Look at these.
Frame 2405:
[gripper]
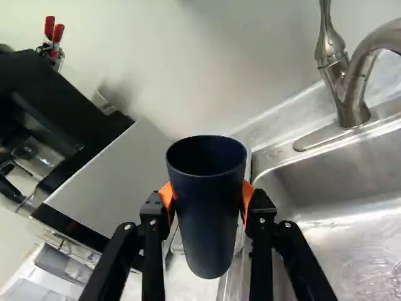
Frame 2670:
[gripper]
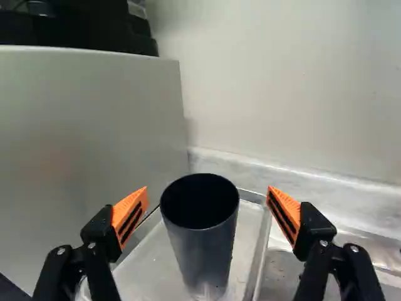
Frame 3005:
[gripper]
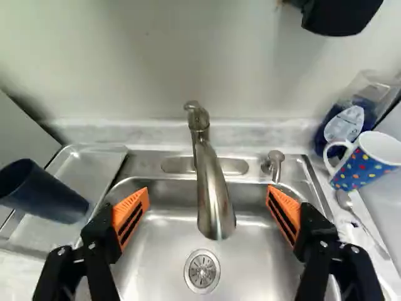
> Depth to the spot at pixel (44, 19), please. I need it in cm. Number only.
27.7
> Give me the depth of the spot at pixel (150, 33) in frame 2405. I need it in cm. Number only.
40.9
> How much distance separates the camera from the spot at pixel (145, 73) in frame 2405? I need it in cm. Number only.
48.4
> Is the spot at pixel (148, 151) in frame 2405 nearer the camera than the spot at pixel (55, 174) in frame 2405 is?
no
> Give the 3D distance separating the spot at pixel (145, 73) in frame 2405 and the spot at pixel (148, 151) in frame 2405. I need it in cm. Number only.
25.7
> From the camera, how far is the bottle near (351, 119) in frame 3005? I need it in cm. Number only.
31.8
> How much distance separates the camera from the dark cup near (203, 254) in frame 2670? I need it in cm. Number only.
14.6
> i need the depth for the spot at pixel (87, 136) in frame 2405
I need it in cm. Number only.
38.3
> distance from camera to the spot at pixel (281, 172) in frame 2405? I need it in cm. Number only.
39.9
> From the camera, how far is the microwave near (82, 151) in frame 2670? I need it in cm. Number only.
18.5
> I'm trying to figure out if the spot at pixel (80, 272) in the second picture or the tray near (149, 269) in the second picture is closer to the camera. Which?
spot at pixel (80, 272) in the second picture
